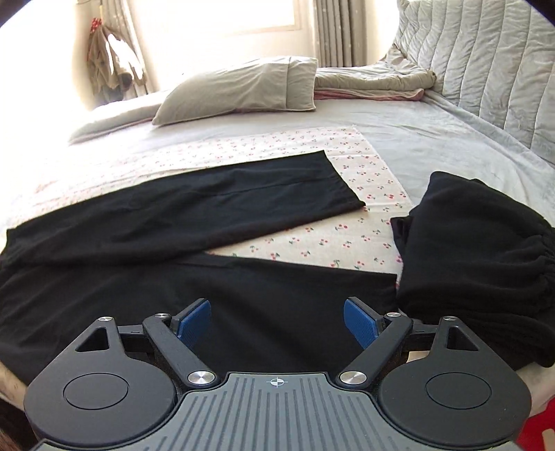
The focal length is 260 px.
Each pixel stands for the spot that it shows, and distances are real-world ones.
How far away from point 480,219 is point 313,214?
0.240m

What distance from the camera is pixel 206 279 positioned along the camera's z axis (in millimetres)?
304

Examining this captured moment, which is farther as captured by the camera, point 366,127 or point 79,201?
point 366,127

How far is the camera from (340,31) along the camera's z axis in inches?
66.12

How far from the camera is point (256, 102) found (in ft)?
2.670

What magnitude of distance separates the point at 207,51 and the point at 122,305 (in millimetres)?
2475

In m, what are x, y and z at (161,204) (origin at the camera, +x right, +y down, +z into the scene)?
(-0.220, -0.068, 0.437)

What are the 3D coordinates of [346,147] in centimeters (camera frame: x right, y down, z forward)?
(15.5, -22.0, 56.4)

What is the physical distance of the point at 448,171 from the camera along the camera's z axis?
47.0 centimetres

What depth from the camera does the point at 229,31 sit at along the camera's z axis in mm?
1743

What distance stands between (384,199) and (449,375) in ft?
1.308

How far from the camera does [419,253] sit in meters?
0.248

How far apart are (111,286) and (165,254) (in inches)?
3.67

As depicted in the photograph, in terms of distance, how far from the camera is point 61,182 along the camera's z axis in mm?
646

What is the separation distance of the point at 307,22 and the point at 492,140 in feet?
6.728

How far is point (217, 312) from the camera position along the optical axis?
266mm

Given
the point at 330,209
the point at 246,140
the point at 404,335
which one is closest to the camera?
the point at 404,335

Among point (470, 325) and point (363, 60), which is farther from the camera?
point (363, 60)

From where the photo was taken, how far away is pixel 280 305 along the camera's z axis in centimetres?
27.0

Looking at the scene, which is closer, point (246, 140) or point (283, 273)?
point (283, 273)

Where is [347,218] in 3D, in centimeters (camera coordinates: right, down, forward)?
(10.0, -3.5, 37.8)

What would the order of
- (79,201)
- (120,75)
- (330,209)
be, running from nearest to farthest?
(330,209)
(79,201)
(120,75)

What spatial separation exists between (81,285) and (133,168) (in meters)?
0.415
